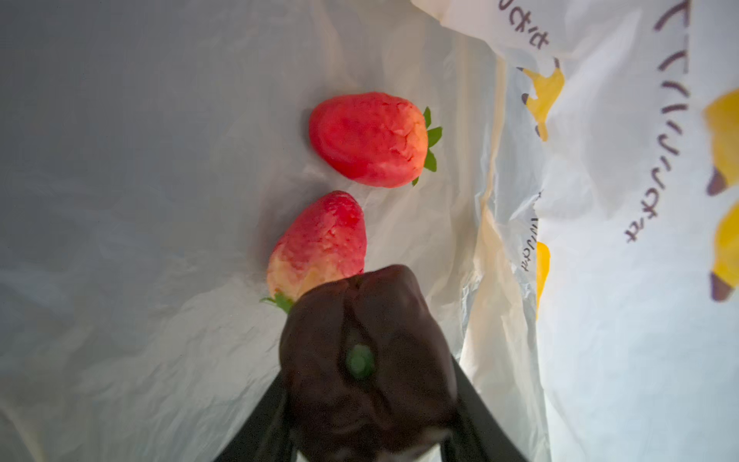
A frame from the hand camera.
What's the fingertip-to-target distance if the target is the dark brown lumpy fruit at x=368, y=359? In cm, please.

roughly 2.7 cm

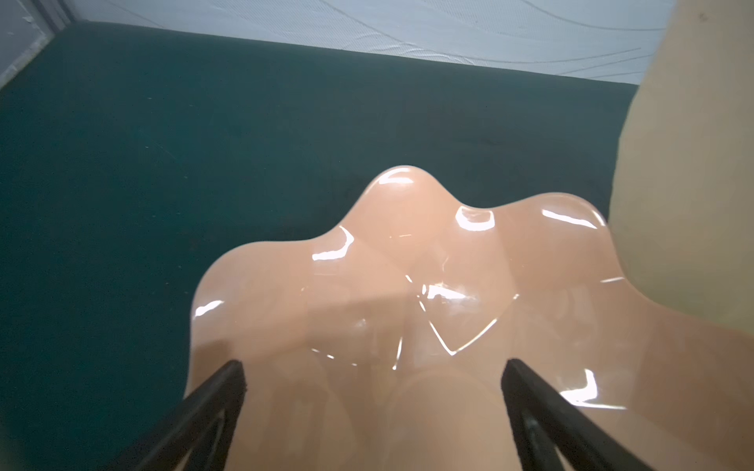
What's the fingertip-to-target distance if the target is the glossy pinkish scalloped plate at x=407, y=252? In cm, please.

roughly 7.4 cm

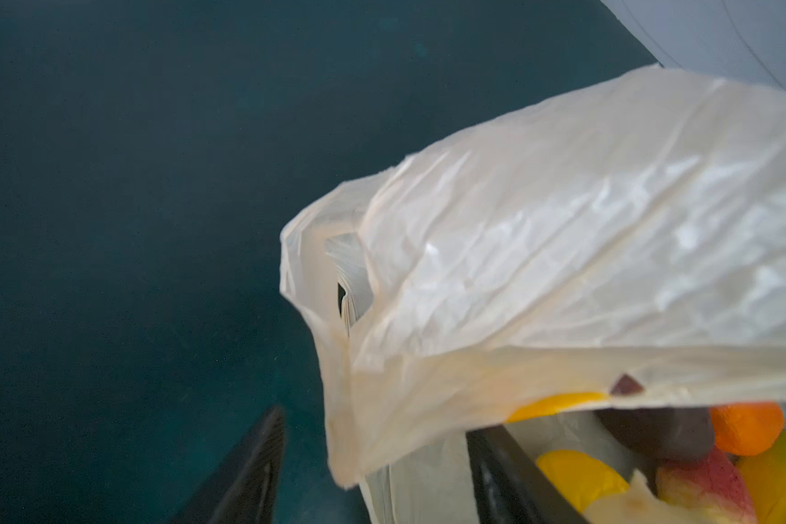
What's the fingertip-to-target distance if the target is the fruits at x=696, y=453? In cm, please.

roughly 22.4 cm

